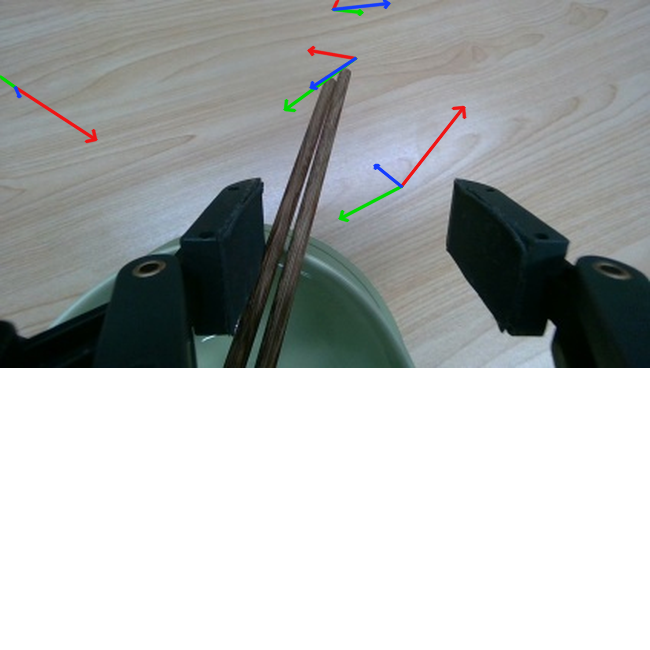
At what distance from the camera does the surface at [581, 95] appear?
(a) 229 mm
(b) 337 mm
a
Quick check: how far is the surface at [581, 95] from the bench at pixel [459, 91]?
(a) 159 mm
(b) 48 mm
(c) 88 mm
c
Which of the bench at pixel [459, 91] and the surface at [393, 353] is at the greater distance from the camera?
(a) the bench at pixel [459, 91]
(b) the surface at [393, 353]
a
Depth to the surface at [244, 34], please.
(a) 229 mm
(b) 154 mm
a
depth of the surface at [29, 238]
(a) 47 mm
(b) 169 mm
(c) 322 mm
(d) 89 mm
b
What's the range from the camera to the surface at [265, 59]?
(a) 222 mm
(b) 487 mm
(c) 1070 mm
a
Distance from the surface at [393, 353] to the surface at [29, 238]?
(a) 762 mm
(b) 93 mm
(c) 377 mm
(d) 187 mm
d
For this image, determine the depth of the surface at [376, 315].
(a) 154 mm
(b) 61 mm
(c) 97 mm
c
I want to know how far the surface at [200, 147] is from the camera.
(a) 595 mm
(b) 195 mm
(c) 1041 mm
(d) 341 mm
b
